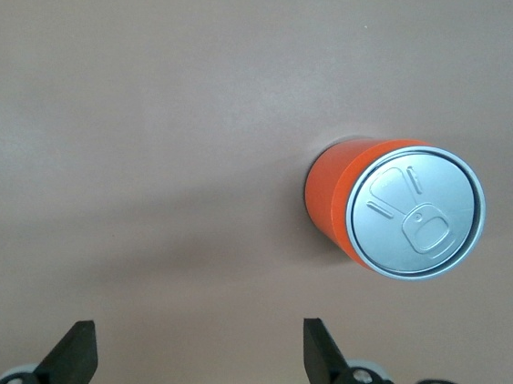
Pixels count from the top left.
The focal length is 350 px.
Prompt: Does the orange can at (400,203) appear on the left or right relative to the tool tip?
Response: right

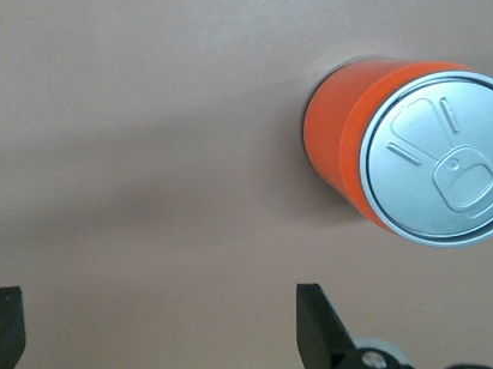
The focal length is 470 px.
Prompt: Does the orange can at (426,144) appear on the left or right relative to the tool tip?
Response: right

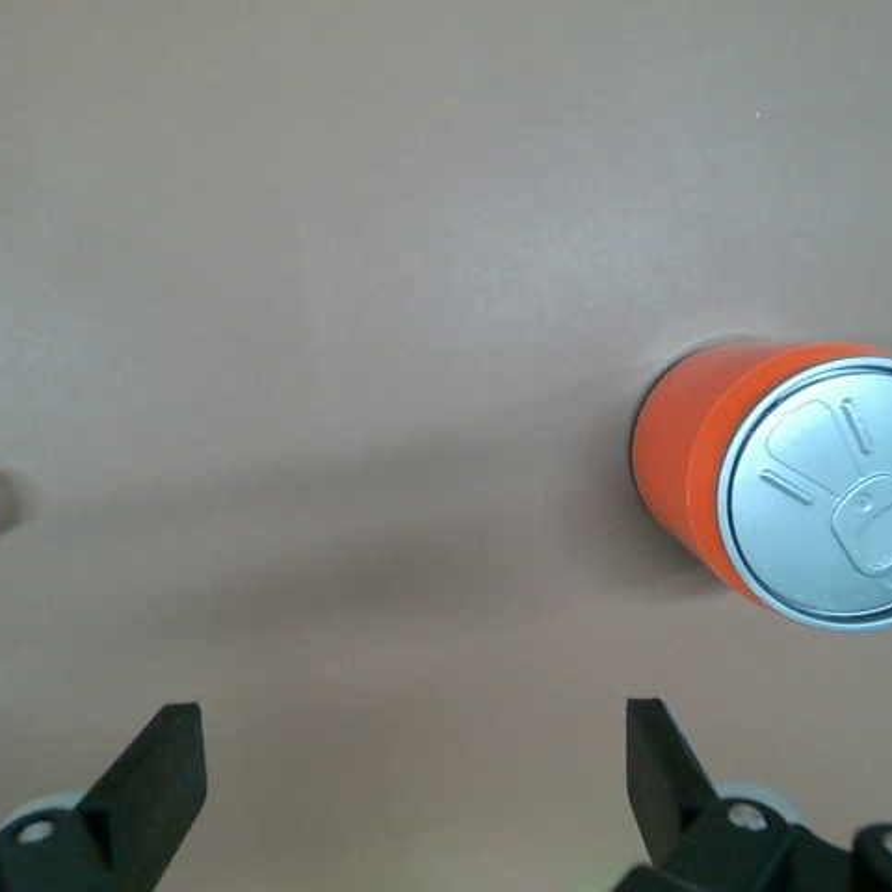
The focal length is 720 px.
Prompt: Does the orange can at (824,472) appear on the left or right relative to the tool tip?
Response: right

